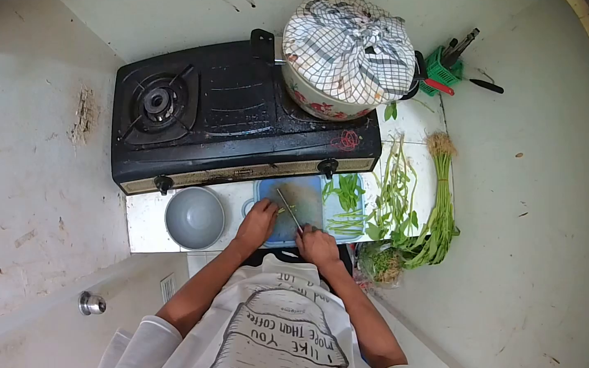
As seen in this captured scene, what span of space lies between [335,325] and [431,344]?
736 mm

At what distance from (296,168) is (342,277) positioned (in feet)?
0.958

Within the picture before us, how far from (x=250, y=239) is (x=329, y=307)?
243 mm

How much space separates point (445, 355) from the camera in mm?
638

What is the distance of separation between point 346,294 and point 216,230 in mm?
396

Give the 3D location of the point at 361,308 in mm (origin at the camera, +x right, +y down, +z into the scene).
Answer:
(138, 243, 448)

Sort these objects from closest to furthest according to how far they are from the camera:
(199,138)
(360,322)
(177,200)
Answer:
(360,322)
(199,138)
(177,200)

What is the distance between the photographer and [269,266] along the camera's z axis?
47.5 centimetres

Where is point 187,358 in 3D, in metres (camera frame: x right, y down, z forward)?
(-0.130, 0.211, 0.235)

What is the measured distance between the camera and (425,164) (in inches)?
30.38

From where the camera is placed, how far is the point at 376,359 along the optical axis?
0.352 metres

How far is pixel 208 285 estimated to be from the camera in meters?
0.435

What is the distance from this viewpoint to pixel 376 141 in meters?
0.626

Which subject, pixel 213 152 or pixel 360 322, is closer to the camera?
pixel 360 322

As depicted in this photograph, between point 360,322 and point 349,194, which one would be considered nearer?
point 360,322

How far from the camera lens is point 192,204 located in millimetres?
658

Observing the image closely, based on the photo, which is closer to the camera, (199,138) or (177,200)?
(199,138)

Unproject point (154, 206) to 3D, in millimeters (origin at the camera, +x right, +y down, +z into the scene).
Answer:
(-409, 56, 659)

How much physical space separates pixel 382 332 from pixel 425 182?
0.543 metres

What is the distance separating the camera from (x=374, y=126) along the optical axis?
2.051 feet

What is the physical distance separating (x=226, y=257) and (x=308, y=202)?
268mm

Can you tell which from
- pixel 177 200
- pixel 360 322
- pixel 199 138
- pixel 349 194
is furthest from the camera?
pixel 349 194

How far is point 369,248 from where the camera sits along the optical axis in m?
1.088
